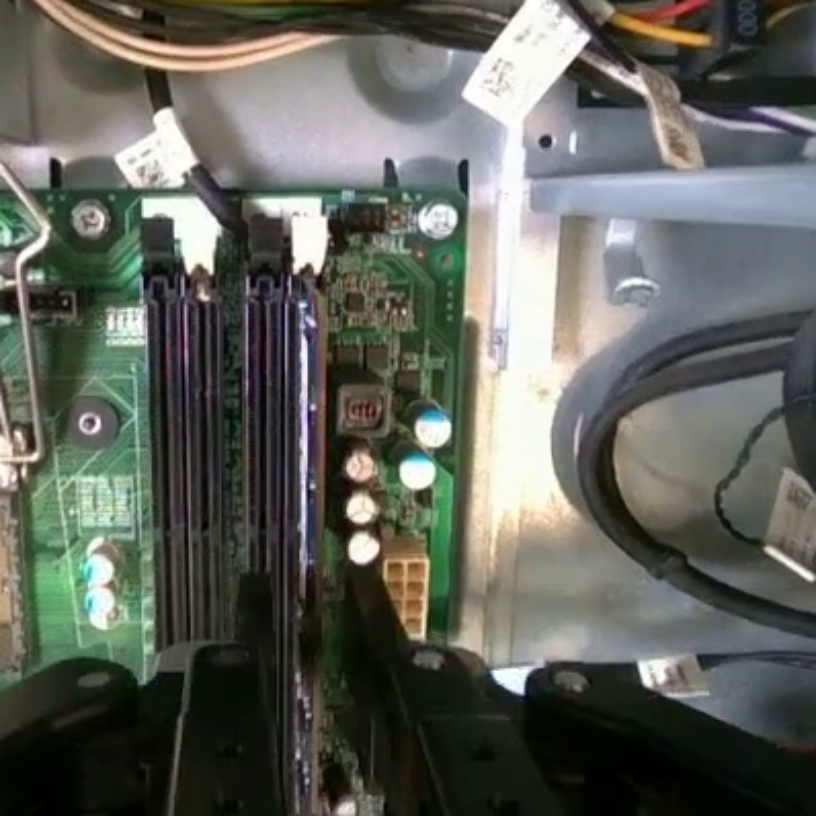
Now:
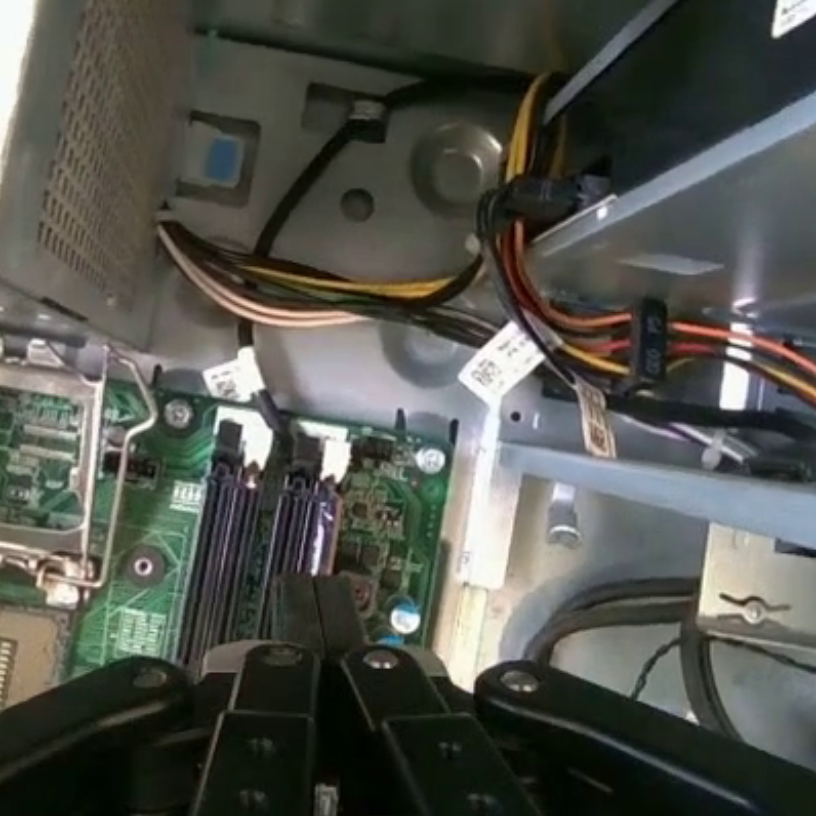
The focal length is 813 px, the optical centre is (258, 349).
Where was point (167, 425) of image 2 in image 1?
[78, 237]
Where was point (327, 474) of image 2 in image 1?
[301, 265]
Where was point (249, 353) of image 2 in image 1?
[169, 118]
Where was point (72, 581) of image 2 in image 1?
[2, 459]
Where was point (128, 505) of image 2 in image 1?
[52, 352]
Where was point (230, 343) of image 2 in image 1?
[142, 109]
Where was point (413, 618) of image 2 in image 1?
[442, 427]
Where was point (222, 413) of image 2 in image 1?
[148, 207]
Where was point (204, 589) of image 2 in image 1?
[170, 440]
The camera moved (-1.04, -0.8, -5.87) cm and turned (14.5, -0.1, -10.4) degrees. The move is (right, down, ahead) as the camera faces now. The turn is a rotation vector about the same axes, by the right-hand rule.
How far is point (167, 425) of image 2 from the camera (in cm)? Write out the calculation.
Same point in image 1: (78, 237)
Lens distortion: small
Corrected for the turn = (78, 237) rotated by (-14.5, 0.1, 10.4) degrees = (85, 412)
Disparity in x = 85 - 167 = -82 px
Pixels from centre = 85 - 258 = -173 px
Depth = (focal length * move right - pixels from centre * move ahead) / disparity = (813 * (-1.04) - (-173) * (-5.87)) / (-82) = (-845.52 - 1015.51) / (-82) = -1861.03 / (-82) = 22.7 cm
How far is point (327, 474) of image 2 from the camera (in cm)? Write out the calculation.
Same point in image 1: (301, 265)
Lens distortion: small
Corrected for the turn = (301, 265) rotated by (-14.5, 0.1, 10.4) degrees = (298, 480)
Disparity in x = 298 - 327 = -29 px
Pixels from centre = 298 - 258 = 40 px
Depth = (focal length * move right - pixels from centre * move ahead) / disparity = (813 * (-1.04) - 40 * (-5.87)) / (-29) = (-845.52 - (-234.8)) / (-29) = -610.72 / (-29) = 21.1 cm
